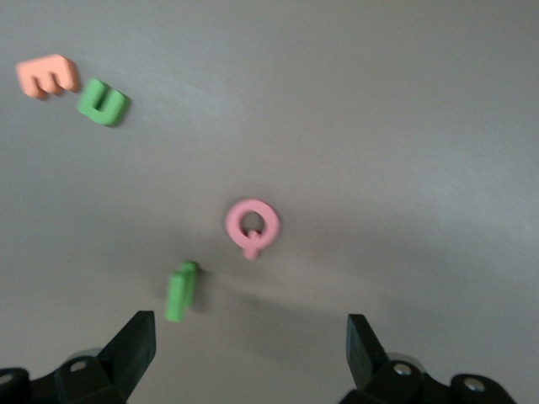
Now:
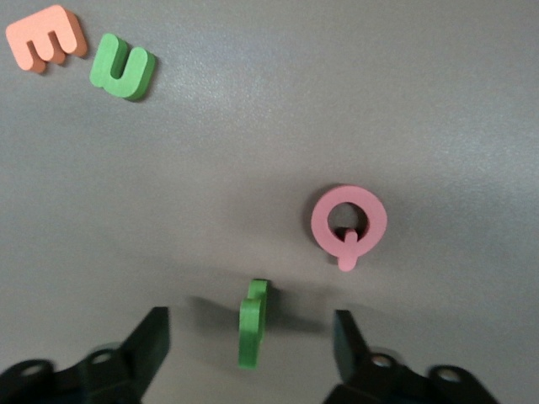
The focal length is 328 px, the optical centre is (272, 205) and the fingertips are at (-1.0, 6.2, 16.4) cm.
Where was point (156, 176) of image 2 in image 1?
[120, 181]
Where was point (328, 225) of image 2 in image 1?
[237, 226]
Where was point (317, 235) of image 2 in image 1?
[230, 231]
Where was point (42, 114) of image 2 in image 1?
[38, 128]
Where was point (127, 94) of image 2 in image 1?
[104, 122]
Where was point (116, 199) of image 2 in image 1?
[89, 195]
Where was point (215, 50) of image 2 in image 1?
[172, 97]
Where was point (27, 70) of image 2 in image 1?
[30, 95]
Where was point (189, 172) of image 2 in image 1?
[145, 180]
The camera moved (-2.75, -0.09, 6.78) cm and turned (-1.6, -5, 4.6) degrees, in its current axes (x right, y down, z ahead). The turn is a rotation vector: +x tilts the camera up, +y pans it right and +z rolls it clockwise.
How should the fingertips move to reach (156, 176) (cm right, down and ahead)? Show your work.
Same point in image 1: (120, 181)
Lens distortion: small
Corrected for the turn = (120, 181) rotated by (1.6, 5, -4.6) degrees = (152, 184)
Disparity in y = 184 − 176 = 8 px, too small to triangulate
Estimated depth ≈ 15.8 cm
Right of the camera = (x − centre x) × depth / focal length = (156 − 272) × 15.8 / 328 = -5.6 cm
Down from the camera = (y − centre y) × depth / focal length = (176 − 205) × 15.8 / 328 = -1.4 cm
From the fingertips = (right, down, depth) − fingertips = (-5.6, -1.4, 15.8) − (-1.0, 6.2, 16.4) = (-4.6, -7.6, -0.6) cm
Between the fingers? no
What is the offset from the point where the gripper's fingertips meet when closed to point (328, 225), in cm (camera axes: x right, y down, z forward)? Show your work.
Same point in image 1: (237, 226)
Lens distortion: small
Corrected for the turn = (237, 226) rotated by (1.6, 5, -4.6) degrees = (267, 218)
Disparity in x = 267 − 328 = -61 px
Pixels from centre = 267 − 272 = -5 px
Depth = (focal length × move right − pixels from centre × move ahead) / disparity = (328 × (-2.75) − (-5) × 6.78) / (-61) = (-902 − (-33.9)) / (-61) = -868.1 / (-61) = 14.2 cm
Right of the camera = (x − centre x) × depth / focal length = (328 − 272) × 14.2 / 328 = 2.4 cm
Down from the camera = (y − centre y) × depth / focal length = (225 − 205) × 14.2 / 328 = 0.9 cm
From the fingertips = (right, down, depth) − fingertips = (2.4, 0.9, 14.2) − (-1.0, 6.2, 16.4) = (3.4, -5.3, -2.2) cm
Between the fingers? no
